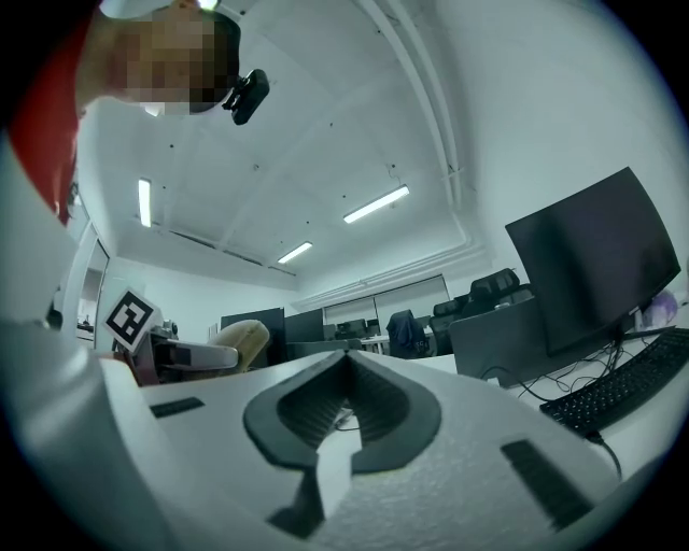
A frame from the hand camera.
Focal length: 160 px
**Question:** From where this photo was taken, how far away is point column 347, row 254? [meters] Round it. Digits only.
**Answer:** 4.45

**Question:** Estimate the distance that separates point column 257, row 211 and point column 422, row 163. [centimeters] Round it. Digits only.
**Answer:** 320

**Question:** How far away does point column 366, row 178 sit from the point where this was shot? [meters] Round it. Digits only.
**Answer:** 2.59

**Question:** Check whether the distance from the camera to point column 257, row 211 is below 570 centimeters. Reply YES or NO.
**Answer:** YES

